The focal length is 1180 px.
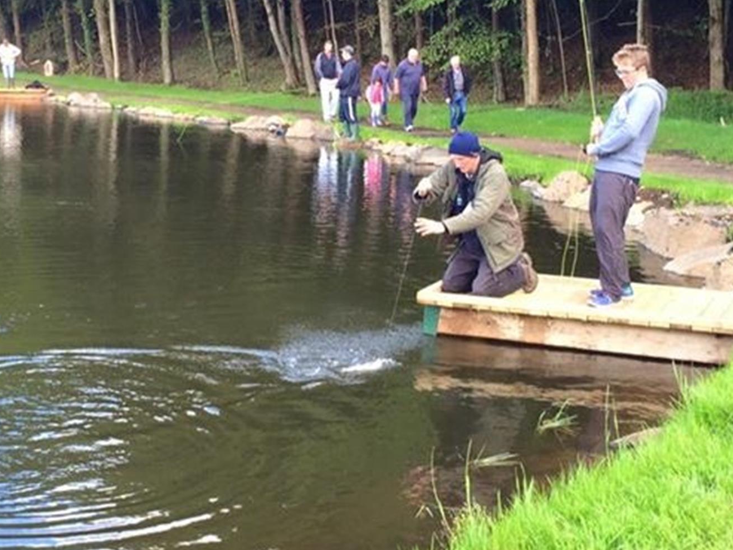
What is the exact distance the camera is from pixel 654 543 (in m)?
4.97

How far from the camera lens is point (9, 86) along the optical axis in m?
45.3

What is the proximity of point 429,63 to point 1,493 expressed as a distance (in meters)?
32.6

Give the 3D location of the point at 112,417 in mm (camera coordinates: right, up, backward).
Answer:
(-1734, -969, -7986)

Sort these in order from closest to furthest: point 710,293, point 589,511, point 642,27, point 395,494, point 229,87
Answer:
1. point 589,511
2. point 395,494
3. point 710,293
4. point 642,27
5. point 229,87

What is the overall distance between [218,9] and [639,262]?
1678 inches

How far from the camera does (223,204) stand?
17.9 m

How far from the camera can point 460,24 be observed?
36.0 metres

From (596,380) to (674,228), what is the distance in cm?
626

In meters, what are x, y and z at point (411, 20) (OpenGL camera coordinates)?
(1.57, 8.93, -41.50)

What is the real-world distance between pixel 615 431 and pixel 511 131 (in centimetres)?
1932

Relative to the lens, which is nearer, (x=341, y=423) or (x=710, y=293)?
(x=341, y=423)

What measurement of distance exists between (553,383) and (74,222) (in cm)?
874

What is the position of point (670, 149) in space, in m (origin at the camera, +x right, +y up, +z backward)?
(5.79, 2.39, -22.73)

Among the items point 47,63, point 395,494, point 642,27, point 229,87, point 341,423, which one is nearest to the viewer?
point 395,494

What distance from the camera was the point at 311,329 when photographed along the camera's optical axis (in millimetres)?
10610

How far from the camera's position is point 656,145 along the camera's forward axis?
909 inches

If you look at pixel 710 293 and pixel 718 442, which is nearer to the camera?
pixel 718 442

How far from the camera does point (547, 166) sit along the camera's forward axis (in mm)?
21118

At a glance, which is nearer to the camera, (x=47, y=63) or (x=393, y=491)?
(x=393, y=491)

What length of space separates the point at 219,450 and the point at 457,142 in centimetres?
375

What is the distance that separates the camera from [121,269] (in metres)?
13.0

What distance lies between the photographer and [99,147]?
25.8m
